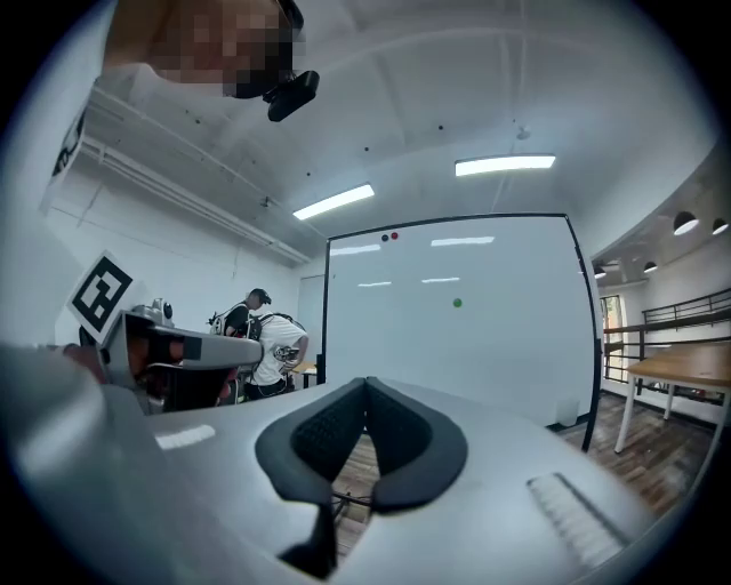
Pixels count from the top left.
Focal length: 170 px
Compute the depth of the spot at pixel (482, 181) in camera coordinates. 2.17 m
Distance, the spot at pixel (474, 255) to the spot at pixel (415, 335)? 0.38 m
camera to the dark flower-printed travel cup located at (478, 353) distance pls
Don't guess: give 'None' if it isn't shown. None
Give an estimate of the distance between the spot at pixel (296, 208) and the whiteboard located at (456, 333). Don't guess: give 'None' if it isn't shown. 3.41 m
